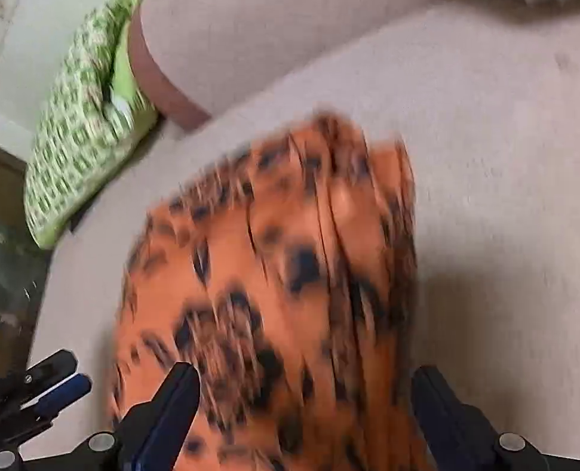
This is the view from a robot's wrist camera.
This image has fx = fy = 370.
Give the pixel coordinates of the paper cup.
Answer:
not in frame
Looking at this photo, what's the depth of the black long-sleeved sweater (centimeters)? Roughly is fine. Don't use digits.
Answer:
not found
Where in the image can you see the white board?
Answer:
white board not visible
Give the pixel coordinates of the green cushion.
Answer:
(77,118)
